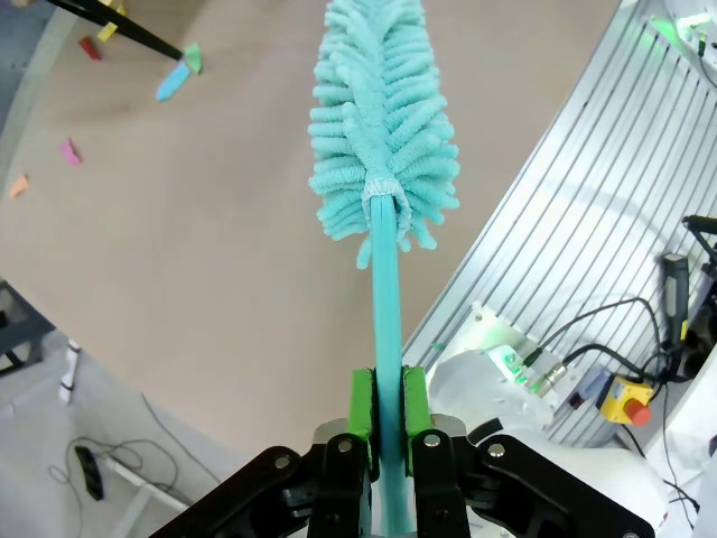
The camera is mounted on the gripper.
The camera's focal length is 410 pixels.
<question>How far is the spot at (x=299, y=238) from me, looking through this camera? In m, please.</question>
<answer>About 0.430 metres.</answer>
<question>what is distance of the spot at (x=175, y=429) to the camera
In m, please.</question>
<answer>That's 1.469 metres.</answer>
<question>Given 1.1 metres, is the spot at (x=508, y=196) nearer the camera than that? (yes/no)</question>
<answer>Yes</answer>
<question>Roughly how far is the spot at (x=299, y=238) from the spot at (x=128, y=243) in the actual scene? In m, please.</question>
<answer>It's about 0.215 metres.</answer>
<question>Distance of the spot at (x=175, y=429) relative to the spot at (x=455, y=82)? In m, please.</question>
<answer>Estimated: 1.618 metres.</answer>
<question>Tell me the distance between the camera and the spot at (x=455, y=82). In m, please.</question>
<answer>Looks like 0.391 metres.</answer>
